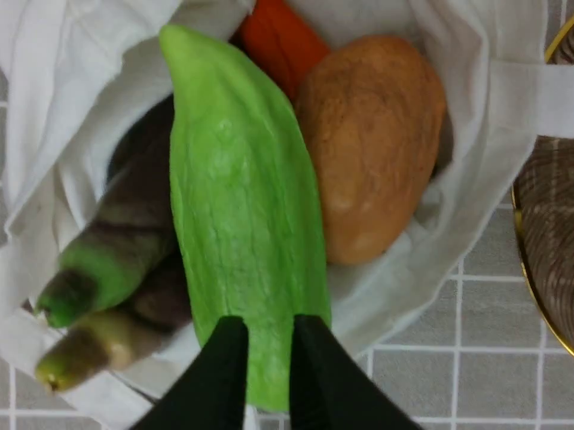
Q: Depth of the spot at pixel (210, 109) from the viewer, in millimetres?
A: roughly 158 mm
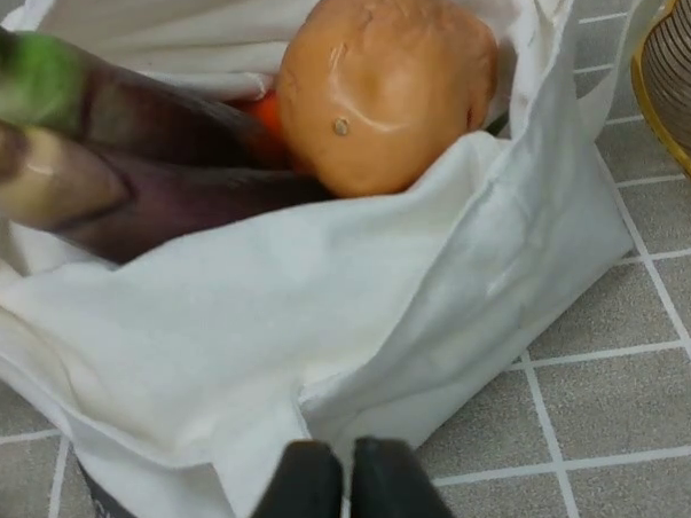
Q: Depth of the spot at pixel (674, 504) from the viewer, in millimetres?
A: roughly 275 mm
